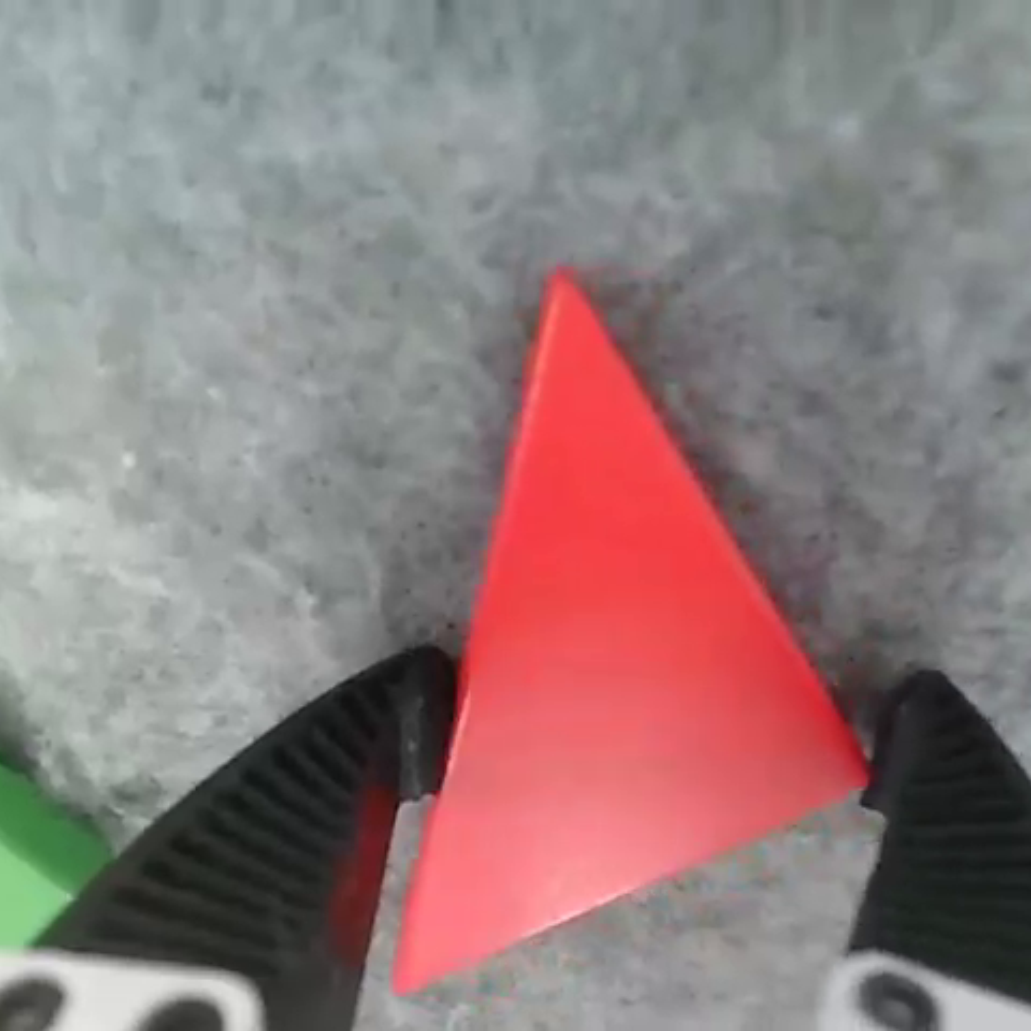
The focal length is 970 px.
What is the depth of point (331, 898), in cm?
8.5
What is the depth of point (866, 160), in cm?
8.3
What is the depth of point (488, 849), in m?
0.115
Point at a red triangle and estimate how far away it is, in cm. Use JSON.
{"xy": [649, 724], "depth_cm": 10.6}
